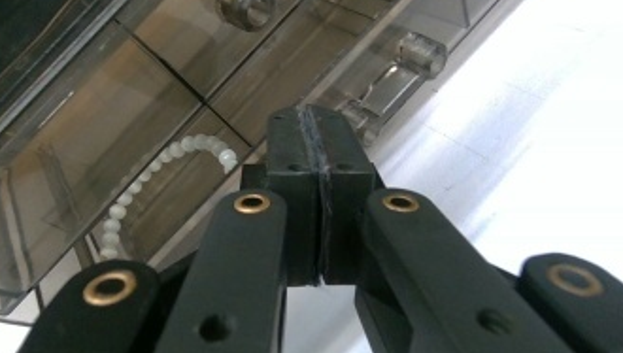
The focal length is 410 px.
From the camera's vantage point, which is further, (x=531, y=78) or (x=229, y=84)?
(x=531, y=78)

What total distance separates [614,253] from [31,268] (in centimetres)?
16.0

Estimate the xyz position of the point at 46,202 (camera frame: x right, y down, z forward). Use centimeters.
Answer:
(-6.6, 0.7, 9.7)

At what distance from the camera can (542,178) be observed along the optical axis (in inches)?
5.39

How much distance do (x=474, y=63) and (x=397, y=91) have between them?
0.115ft

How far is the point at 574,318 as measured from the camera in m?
0.06

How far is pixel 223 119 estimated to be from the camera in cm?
11.8

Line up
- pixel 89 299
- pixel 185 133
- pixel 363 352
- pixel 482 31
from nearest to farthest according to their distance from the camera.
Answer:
pixel 89 299 → pixel 185 133 → pixel 363 352 → pixel 482 31

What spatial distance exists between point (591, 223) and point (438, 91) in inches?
2.76

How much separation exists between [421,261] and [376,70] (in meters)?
0.10

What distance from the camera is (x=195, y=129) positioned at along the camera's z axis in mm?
113

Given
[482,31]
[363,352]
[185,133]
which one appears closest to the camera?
[185,133]

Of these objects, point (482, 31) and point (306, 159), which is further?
point (482, 31)

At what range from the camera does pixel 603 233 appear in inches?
4.88

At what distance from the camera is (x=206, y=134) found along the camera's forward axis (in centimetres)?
11.6

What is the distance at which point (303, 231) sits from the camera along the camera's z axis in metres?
0.09

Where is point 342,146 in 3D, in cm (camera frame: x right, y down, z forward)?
(0.7, -0.7, 9.6)

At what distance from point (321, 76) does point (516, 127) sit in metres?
0.07

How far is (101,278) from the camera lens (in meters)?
0.06

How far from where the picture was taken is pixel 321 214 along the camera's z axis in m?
0.09

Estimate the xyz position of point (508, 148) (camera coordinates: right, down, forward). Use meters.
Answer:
(0.067, -0.010, 0.146)

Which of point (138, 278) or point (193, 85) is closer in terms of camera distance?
point (138, 278)
